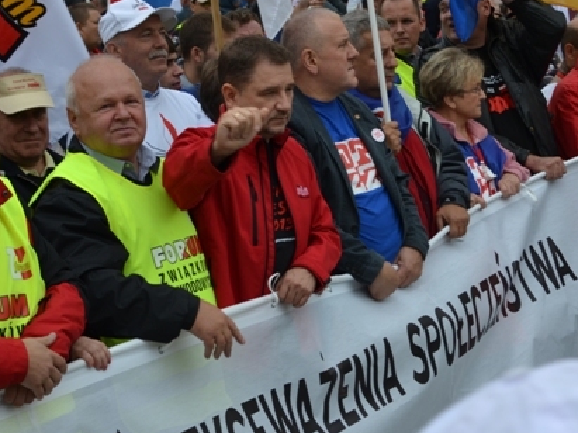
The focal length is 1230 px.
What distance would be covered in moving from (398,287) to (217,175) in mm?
1246

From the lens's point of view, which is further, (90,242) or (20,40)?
(20,40)

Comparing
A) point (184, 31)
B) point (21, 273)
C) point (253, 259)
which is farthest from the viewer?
point (184, 31)

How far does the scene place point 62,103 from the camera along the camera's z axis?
16.8 feet

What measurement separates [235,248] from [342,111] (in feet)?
3.81

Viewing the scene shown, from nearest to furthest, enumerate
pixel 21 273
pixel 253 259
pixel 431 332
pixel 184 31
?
pixel 21 273
pixel 253 259
pixel 431 332
pixel 184 31

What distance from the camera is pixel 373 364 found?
4621mm

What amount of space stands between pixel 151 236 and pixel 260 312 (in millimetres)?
515

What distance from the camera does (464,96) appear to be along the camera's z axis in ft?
19.5

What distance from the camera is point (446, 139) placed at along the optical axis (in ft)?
18.8

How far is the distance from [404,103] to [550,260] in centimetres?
106

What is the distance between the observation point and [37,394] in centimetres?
336

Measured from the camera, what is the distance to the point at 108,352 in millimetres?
3677

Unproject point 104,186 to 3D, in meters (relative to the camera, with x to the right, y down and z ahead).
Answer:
(-0.58, -0.10, 3.88)

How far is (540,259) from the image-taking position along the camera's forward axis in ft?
19.3

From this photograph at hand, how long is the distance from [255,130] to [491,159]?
253 cm

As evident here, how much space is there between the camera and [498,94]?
6854 mm

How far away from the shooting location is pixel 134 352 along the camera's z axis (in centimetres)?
378

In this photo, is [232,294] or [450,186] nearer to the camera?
[232,294]

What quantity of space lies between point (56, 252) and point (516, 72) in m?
3.82

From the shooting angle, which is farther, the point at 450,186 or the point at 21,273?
the point at 450,186

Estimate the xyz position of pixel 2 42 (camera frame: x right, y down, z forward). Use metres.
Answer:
(-1.17, -0.71, 4.97)

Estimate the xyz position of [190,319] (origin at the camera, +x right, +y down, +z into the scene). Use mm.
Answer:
(-301, 316, 3747)
